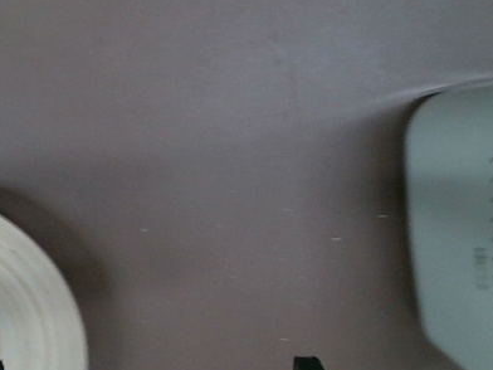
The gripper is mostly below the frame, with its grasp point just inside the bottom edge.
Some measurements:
(1) In this image, is the plate located at (24,322) less than 80 cm from the tips of the fingers? Yes or no?
Solution: Yes
